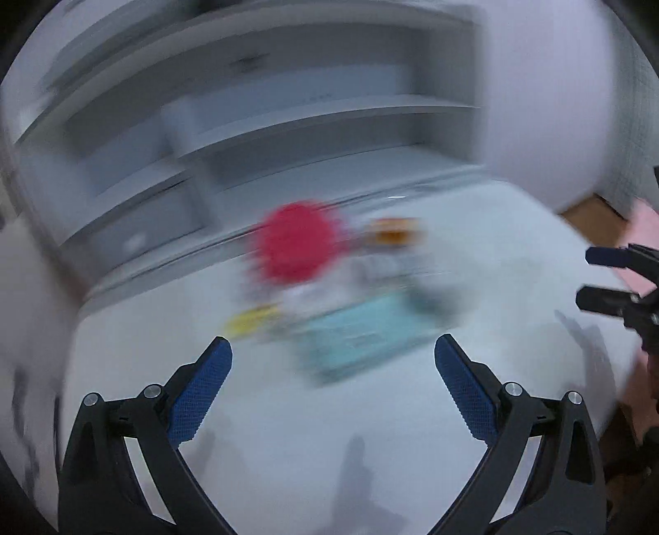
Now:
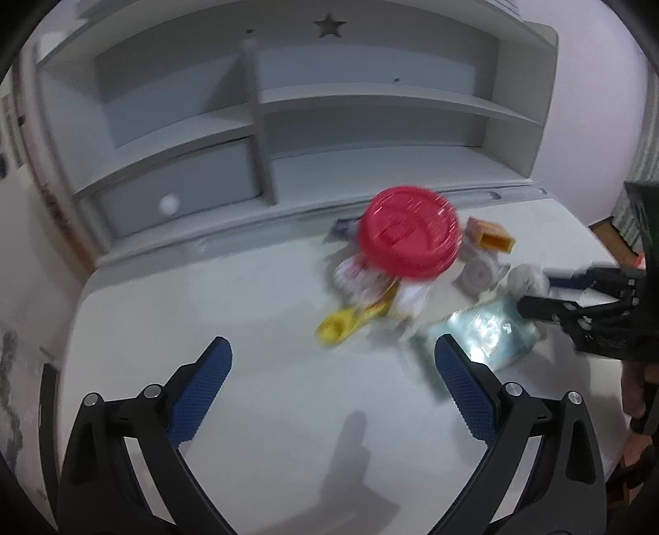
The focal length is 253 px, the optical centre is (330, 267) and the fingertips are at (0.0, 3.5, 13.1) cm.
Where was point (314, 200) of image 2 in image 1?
[248, 223]
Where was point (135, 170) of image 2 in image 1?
[109, 216]
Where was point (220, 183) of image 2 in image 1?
[172, 220]
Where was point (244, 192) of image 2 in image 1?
[192, 225]
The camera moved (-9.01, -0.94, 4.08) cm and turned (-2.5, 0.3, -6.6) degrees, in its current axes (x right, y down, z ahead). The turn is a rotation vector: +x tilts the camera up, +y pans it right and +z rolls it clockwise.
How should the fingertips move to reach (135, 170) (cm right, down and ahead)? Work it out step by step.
Match in image 1: (109, 216)
Lens distortion: too large to triangulate
Estimated depth ~ 20.3 cm
Right of the camera ~ -21.7 cm
Down from the camera ~ -10.9 cm
From the fingertips = (right, down, depth) - fingertips = (-21.7, -10.9, 20.3) - (0.0, 3.5, 13.1) = (-21.7, -14.4, 7.2) cm
Would the fingertips close on that exact spot? no
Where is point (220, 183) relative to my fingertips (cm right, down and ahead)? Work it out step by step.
Match in image 1: (172, 220)
Lens distortion: too large to triangulate
Estimated depth ~ 26.5 cm
Right of the camera ~ -12.9 cm
Down from the camera ~ -9.9 cm
From the fingertips = (right, down, depth) - fingertips = (-12.9, -9.9, 26.5) - (0.0, 3.5, 13.1) = (-12.9, -13.4, 13.4) cm
Would the fingertips close on that exact spot? no
